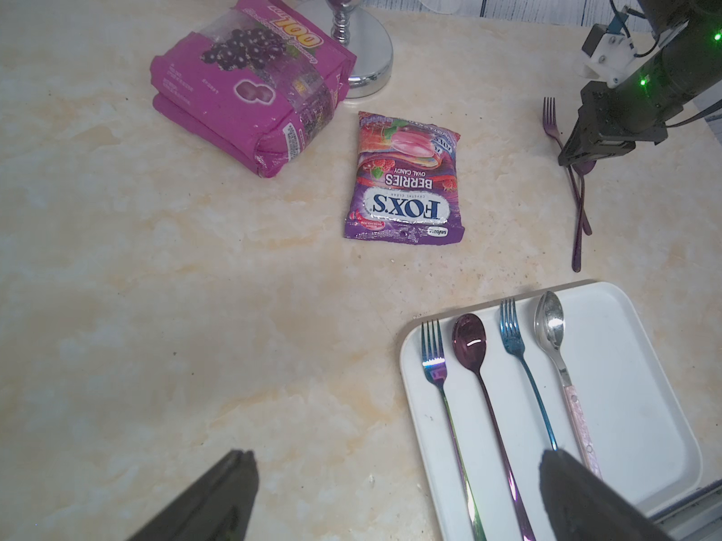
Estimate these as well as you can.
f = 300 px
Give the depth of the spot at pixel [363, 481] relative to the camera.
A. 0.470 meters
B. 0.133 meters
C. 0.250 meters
C.
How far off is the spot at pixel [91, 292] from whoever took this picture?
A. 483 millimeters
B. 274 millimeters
B.
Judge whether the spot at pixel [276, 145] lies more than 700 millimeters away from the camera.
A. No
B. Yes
A.
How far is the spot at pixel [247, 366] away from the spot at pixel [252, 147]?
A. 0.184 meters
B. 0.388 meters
A.
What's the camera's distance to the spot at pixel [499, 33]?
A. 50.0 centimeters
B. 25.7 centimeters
A.
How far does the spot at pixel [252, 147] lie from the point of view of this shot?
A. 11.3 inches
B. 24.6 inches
A.
